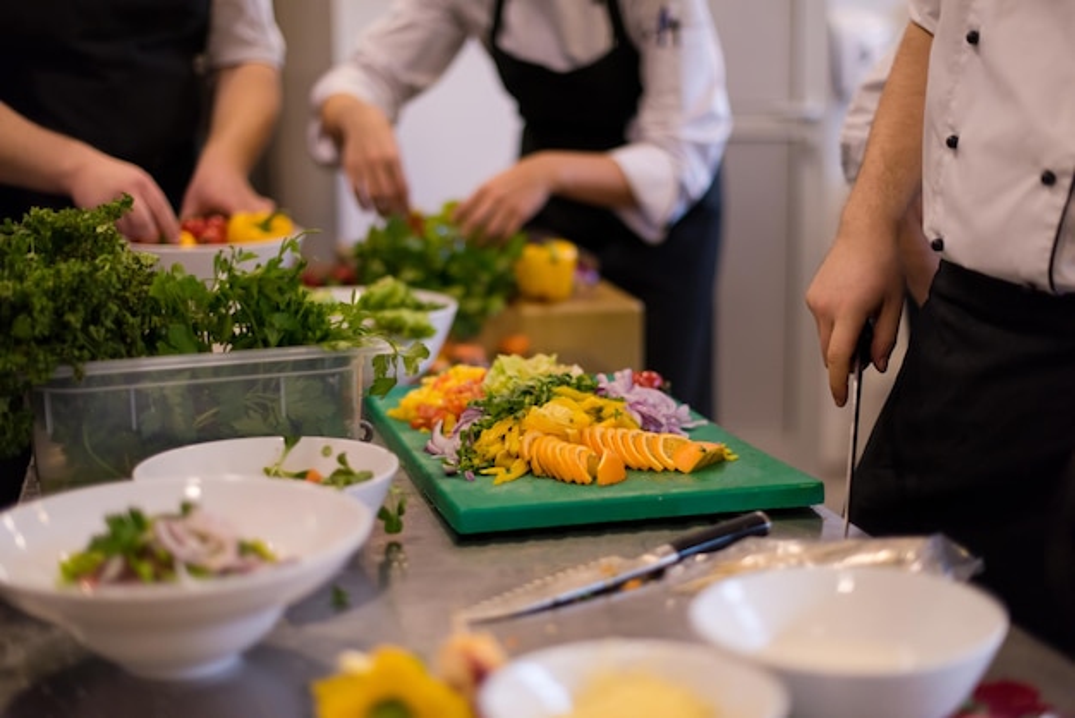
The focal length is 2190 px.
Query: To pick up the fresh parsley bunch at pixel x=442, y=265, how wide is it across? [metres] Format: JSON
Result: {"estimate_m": 0.2}
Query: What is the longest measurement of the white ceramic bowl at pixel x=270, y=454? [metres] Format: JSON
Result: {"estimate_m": 0.2}
